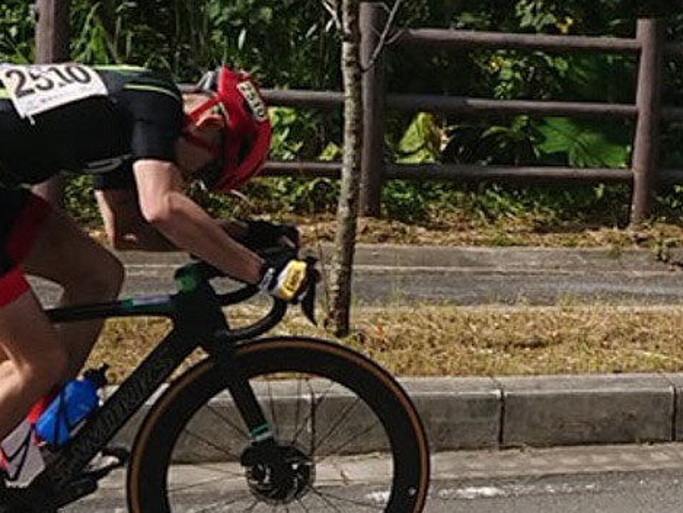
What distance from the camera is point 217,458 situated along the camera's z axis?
14.8ft

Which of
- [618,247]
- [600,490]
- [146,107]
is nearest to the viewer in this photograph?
[146,107]

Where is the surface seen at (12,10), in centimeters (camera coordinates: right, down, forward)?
(-235, -175, 1218)

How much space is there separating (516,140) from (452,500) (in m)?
6.37

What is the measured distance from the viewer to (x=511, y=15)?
40.5 ft

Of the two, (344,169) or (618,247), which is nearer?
(344,169)

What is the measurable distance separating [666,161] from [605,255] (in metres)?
1.62

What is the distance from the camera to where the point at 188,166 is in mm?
4249

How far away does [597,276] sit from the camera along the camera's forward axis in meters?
10.3

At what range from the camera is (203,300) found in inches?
178

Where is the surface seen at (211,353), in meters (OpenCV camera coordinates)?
(-0.34, 0.26, 4.52)

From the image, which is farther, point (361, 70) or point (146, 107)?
point (361, 70)

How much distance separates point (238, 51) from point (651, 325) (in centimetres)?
467

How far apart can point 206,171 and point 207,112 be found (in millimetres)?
171

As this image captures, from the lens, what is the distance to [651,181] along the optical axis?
37.5 ft

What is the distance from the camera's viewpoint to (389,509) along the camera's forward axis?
15.5ft

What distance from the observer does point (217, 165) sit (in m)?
4.31

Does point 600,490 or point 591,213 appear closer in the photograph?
point 600,490

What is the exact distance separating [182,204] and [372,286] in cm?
530

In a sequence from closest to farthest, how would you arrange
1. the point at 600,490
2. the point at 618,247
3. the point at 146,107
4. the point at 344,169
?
the point at 146,107
the point at 600,490
the point at 344,169
the point at 618,247

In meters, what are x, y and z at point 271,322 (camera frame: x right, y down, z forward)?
(-0.18, 0.17, 4.49)

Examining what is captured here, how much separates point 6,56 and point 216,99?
305 inches

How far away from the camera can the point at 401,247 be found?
408 inches
